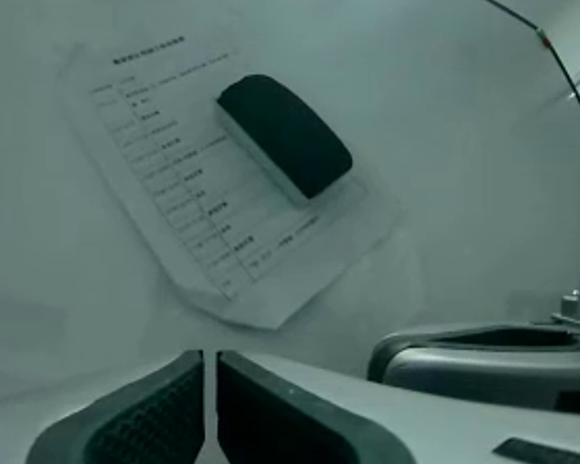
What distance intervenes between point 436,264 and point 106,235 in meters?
0.276

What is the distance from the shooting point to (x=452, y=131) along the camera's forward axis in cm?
34.6

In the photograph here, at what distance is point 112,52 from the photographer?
23.7 centimetres

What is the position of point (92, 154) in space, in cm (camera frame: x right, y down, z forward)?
(-15.3, -6.0, 20.7)

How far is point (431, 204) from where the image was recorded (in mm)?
301

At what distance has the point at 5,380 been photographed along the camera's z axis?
14.6cm

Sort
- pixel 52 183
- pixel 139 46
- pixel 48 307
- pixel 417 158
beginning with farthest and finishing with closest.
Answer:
pixel 417 158
pixel 139 46
pixel 52 183
pixel 48 307

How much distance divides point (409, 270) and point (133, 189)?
0.235 m

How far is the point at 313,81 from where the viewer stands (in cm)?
29.8

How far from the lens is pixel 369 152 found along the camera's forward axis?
29.3 centimetres

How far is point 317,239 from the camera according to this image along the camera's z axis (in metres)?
0.249

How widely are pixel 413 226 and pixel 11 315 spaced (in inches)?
12.99

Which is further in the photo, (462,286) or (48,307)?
(462,286)

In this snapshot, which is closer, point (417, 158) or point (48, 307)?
point (48, 307)

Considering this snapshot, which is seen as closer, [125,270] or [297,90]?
[125,270]

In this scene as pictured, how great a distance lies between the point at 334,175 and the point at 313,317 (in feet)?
0.350

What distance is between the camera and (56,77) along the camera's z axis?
212 mm

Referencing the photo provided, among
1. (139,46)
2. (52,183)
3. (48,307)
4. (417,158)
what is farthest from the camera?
(417,158)

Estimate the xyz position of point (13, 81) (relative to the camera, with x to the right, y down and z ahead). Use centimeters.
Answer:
(-25.1, -14.0, 19.7)

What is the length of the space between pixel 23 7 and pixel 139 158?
0.876ft

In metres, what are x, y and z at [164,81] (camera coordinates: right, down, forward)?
(-0.108, -0.136, 0.245)

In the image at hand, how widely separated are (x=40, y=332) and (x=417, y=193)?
0.333 metres

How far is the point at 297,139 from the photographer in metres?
0.234
